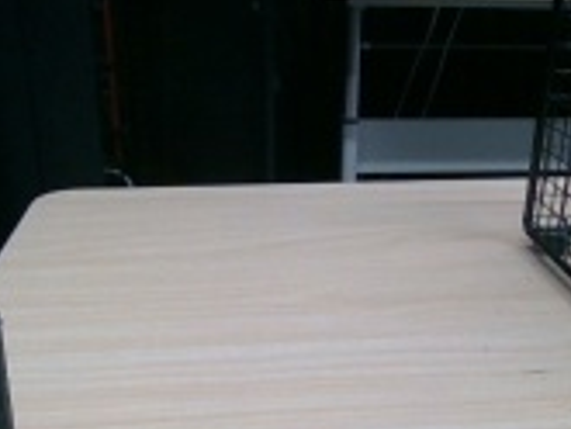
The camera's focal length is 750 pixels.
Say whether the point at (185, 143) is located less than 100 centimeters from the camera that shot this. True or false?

False.

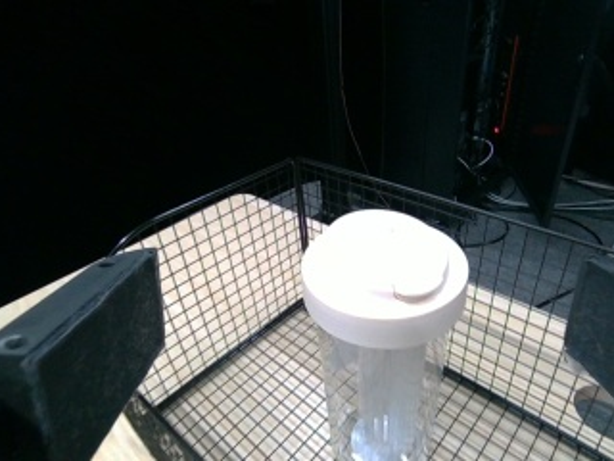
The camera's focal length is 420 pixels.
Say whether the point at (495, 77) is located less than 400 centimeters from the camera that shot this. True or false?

True.

